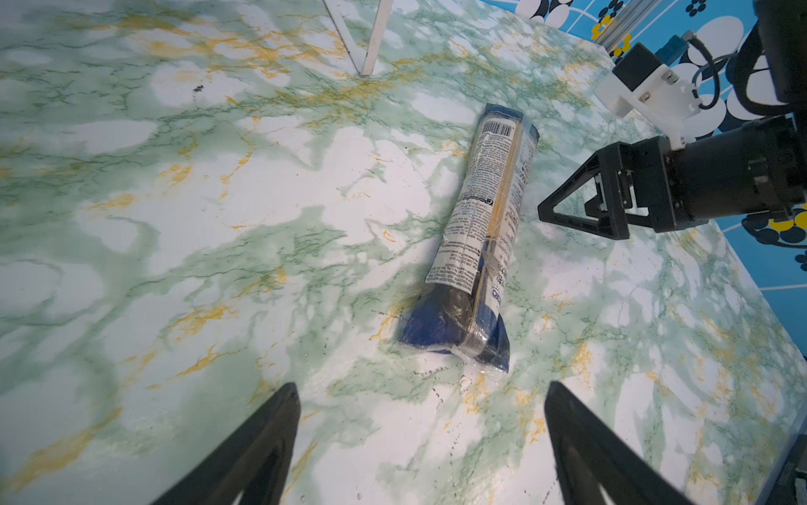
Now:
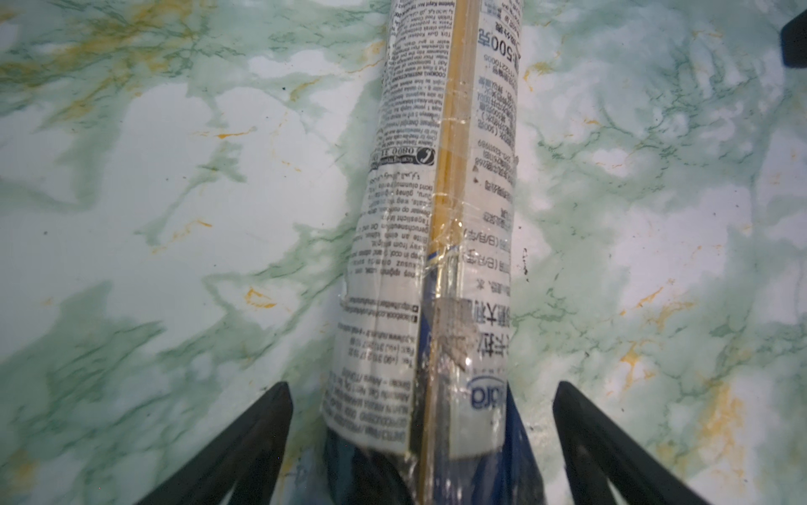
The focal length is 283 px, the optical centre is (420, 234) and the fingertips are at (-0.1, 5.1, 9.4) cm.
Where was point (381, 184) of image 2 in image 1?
[470, 205]
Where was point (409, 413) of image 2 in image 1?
[473, 284]
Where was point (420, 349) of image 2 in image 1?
[479, 265]
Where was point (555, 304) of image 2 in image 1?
[515, 283]
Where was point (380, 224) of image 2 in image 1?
[468, 218]
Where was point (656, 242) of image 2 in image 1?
[561, 272]
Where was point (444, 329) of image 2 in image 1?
[488, 263]
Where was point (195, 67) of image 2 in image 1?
[367, 123]
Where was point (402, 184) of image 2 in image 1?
[479, 208]
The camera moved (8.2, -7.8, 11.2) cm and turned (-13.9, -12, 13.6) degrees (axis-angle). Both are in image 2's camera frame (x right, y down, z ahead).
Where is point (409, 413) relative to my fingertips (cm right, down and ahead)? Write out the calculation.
In image 1: (473, 284)
Lens distortion: small
Without the rotation = (473, 284) rotated by (13.9, 12, -13.6) degrees = (540, 194)
Disparity in y = 194 - 413 = -219 px
Pixels from centre = 194 - 234 = -40 px
Depth = (focal length * move down - pixels from centre * move ahead) / disparity = (283 * (-7.8) - (-40) * 11.2) / (-219) = (-2207.4 - (-448)) / (-219) = -1759.4 / (-219) = 8.0 cm
Right of the camera: about -0.3 cm
Down from the camera: about 4.8 cm
From the fingertips = (right, down, depth) - fingertips = (-0.3, 4.8, 8.0) - (-0.1, 5.1, 9.4) = (-0.2, -0.3, -1.4) cm
Between the fingers? yes
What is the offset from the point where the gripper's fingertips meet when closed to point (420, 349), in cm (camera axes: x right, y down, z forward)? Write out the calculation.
In image 1: (479, 265)
Lens distortion: small
Without the rotation = (479, 265) rotated by (13.9, 12, -13.6) degrees = (543, 173)
Disparity in y = 173 - 349 = -176 px
Pixels from centre = 173 - 234 = -61 px
Depth = (focal length * move down - pixels from centre * move ahead) / disparity = (283 * (-7.8) - (-61) * 11.2) / (-176) = (-2207.4 - (-683.2)) / (-176) = -1524.2 / (-176) = 8.7 cm
Right of the camera: about 0.0 cm
Down from the camera: about 3.3 cm
From the fingertips = (right, down, depth) - fingertips = (0.0, 3.3, 8.7) - (-0.1, 5.1, 9.4) = (0.1, -1.8, -0.7) cm
Between the fingers? no
